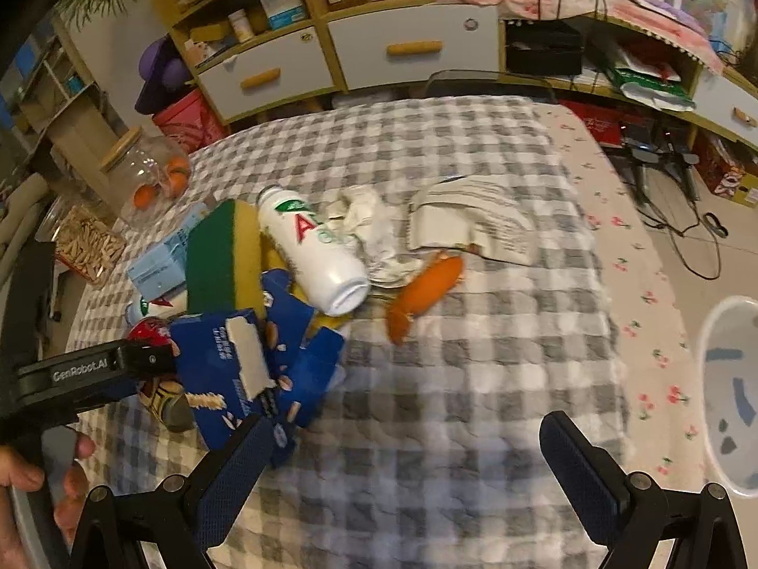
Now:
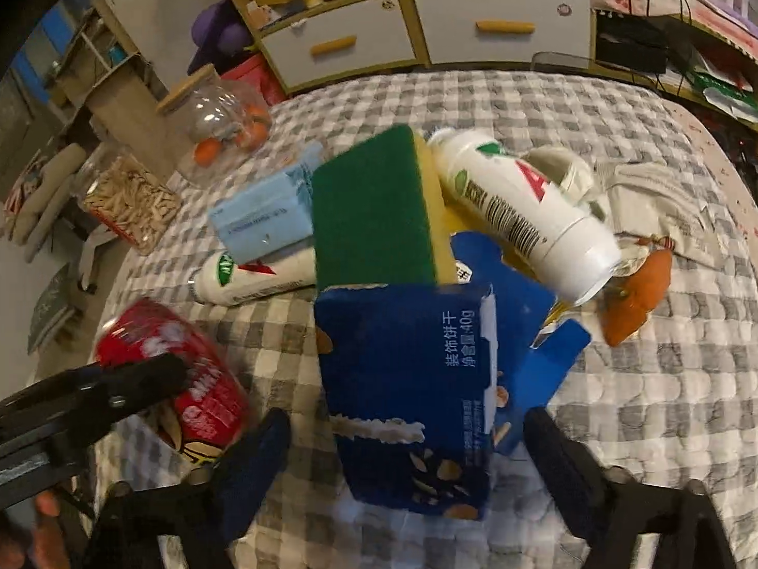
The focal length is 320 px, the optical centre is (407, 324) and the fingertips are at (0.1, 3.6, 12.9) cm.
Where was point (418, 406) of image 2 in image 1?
[216, 385]
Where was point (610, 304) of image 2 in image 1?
[390, 311]
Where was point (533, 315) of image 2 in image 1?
[301, 325]
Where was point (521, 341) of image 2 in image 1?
[295, 344]
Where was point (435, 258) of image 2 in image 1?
[237, 293]
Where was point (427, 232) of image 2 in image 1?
[233, 276]
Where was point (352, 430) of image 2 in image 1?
[196, 402]
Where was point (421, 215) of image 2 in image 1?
[231, 265]
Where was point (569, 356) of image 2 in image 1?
[332, 354]
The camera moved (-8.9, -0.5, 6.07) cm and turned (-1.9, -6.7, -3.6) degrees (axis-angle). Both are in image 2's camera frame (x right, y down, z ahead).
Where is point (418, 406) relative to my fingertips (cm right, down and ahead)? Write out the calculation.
Same point in image 1: (216, 385)
Lens distortion: too large to triangulate
Estimated depth ≈ 9.8 cm
Right of the camera = (x - centre x) * depth / focal length = (418 - 407) * 9.8 / 320 = 0.3 cm
Down from the camera = (y - centre y) * depth / focal length = (406 - 324) * 9.8 / 320 = 2.5 cm
Offset = (right, down, depth) - fingertips = (0.3, 2.5, 9.8) - (0.1, 3.6, 12.9) = (0.2, -1.1, -3.1) cm
Between the fingers? no
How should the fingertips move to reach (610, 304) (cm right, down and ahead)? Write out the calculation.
Same point in image 1: (390, 311)
Lens distortion: too large to triangulate
Estimated depth ≈ 13.8 cm
Right of the camera ≈ 10.2 cm
Down from the camera ≈ -1.0 cm
Offset = (right, down, depth) - fingertips = (10.2, -1.0, 13.8) - (0.1, 3.6, 12.9) = (10.1, -4.6, 0.9) cm
Between the fingers? no
